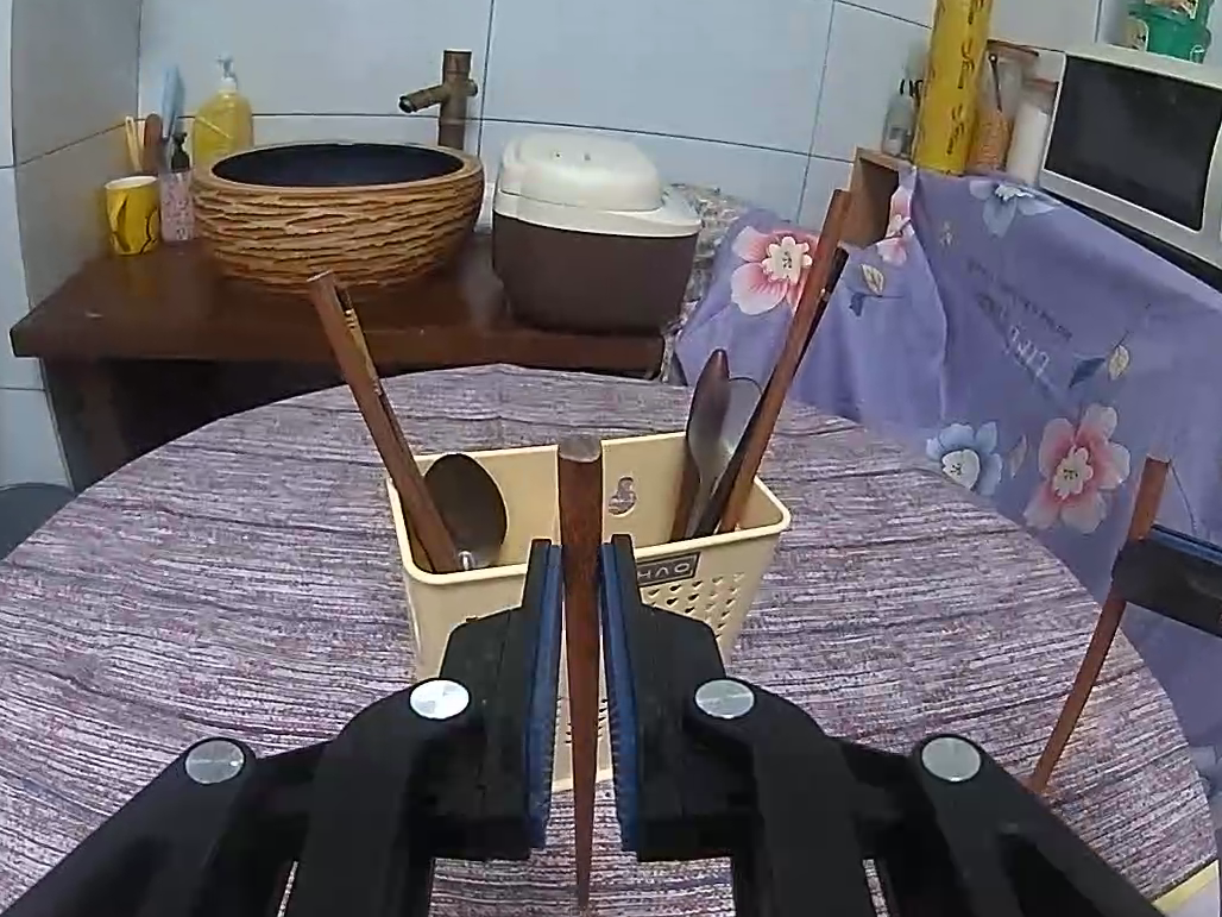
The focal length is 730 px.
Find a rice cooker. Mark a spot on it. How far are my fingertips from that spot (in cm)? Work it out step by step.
Where the fingertips would meet: at (581, 562), depth ~ 13.1 cm
Rice cooker: at (596, 242), depth ~ 73.3 cm
Forward = object depth - fingertip depth = 73.3 - 13.1 = 60.2 cm
Right of the fingertips ~ 1.4 cm
Down from the fingertips ~ -16.7 cm
Distance = sqrt(forward**2 + right**2 + down**2) = sqrt(60.2**2 + 1.4**2 + (-16.7)**2) = 62.5 cm
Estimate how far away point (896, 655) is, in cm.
39.5
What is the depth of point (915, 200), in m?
1.073
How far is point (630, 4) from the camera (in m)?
1.085
